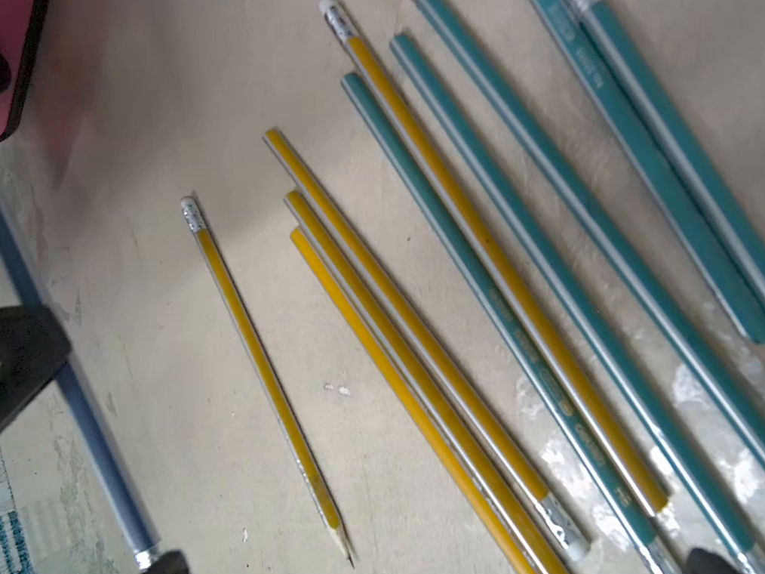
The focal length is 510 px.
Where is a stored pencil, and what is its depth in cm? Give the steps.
Position in the image: (449, 374)
Edge pixels: (270, 130), (583, 555)
Size in pixels = sqrt((583 - 270)^2 + (555 - 130)^2) = 528 px
True size: about 18.7 cm
Depth = focal length * true size / size in pixels = 510 * 18.7 / 528 = 18.1 cm
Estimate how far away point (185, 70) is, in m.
0.251
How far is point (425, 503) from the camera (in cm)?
19.8
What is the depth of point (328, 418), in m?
0.224
